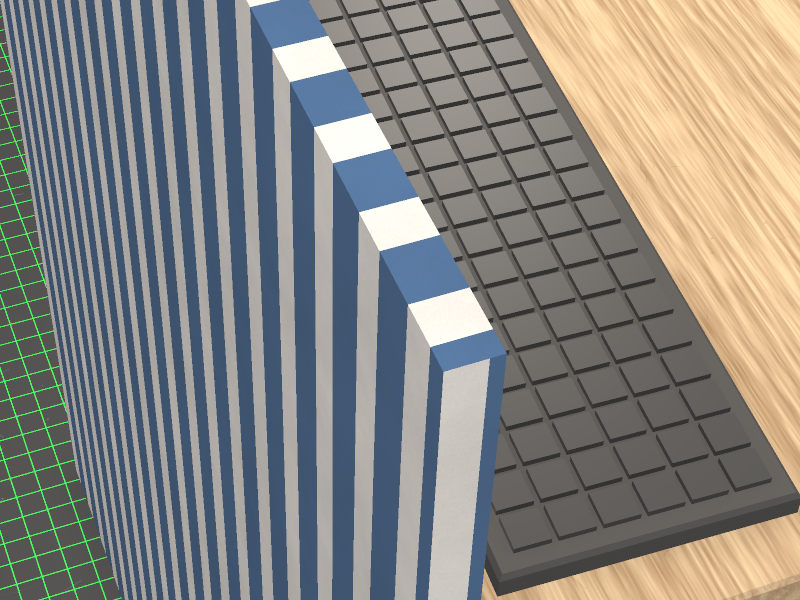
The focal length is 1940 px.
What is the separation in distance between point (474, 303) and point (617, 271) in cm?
28.1

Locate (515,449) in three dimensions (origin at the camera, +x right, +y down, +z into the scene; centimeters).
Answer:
(4.7, 6.1, 78.6)

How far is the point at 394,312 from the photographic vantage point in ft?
1.947

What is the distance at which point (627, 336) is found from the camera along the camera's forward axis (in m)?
0.825

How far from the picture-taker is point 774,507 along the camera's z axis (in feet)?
2.542

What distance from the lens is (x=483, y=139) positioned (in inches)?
35.56

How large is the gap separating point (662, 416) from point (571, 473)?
0.048m

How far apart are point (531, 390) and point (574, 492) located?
55 millimetres

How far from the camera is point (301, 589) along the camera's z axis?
2.832ft

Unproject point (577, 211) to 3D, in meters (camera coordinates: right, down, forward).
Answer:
(0.080, -0.040, 0.877)

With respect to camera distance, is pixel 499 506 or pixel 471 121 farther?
pixel 471 121

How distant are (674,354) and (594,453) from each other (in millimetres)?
65

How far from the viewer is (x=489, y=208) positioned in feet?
2.869

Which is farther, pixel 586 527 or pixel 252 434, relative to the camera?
pixel 252 434

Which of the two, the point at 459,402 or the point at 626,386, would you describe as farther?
the point at 626,386

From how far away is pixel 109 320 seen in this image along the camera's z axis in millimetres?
1258

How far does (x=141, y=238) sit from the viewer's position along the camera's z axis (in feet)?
3.400

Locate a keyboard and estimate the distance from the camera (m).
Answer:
(561, 301), 0.837 m
